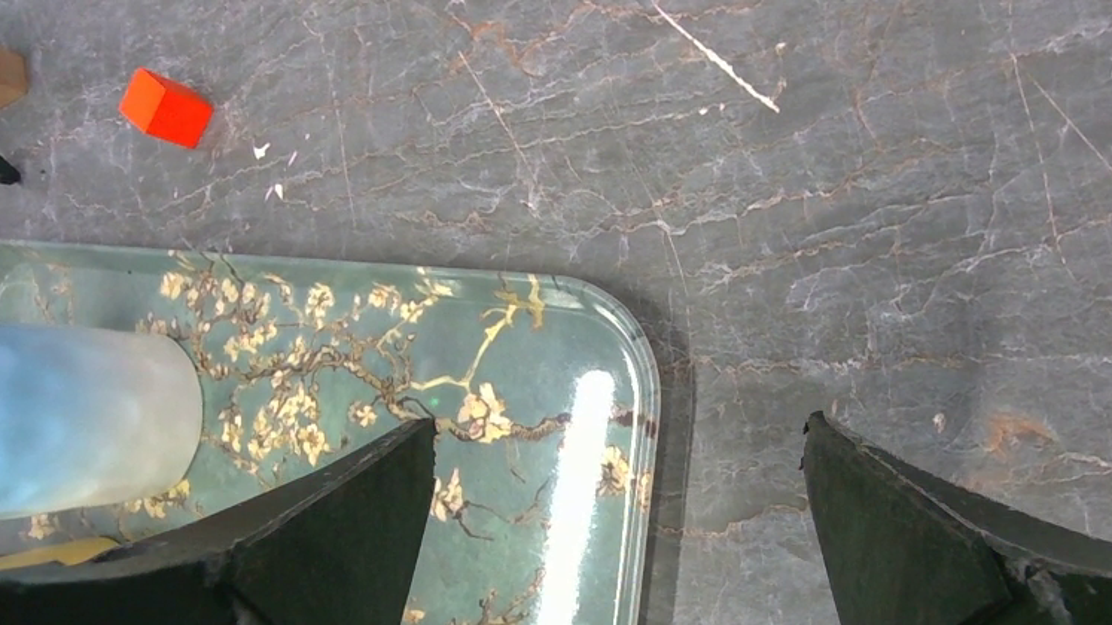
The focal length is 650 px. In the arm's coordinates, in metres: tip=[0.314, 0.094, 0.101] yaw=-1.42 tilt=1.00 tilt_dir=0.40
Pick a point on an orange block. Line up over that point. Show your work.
Orange block: pixel (161, 104)
Going straight down, the gripper lands at: (709, 420)
Offset right in the picture ~ -0.267 m
Offset up in the picture ~ 0.153 m
Picture right, in the arm's axes = (cos(yaw), sin(yaw)) = (cos(-1.42), sin(-1.42)) = (0.150, -0.989)
Picture up, in the arm's axes = (-sin(yaw), cos(yaw)) = (0.989, 0.150)
Move = offset right * picture right + offset up * picture up = -0.267 * (0.150, -0.989) + 0.153 * (0.989, 0.150) = (0.111, 0.287) m
Target = tip + move = (0.314, 0.094) + (0.111, 0.287) = (0.425, 0.381) m
Length of the move = sqrt(0.111**2 + 0.287**2) = 0.308 m
Lined up before moving (within 0.02 m)? 0.308 >= 0.02, so no
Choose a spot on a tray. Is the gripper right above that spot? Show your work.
Tray: pixel (337, 348)
Going straight down, the gripper lands at: (709, 420)
Offset right in the picture ~ -0.170 m
Offset up in the picture ~ 0.031 m
Picture right, in the arm's axes = (cos(yaw), sin(yaw)) = (cos(-1.42), sin(-1.42)) = (0.150, -0.989)
Picture up, in the arm's axes = (-sin(yaw), cos(yaw)) = (0.989, 0.150)
Move = offset right * picture right + offset up * picture up = -0.170 * (0.150, -0.989) + 0.031 * (0.989, 0.150) = (0.005, 0.173) m
Target = tip + move = (0.314, 0.094) + (0.005, 0.173) = (0.319, 0.267) m
Length of the move = sqrt(0.005**2 + 0.173**2) = 0.173 m
Lined up (within 0.02 m)? 0.173 >= 0.02, so no
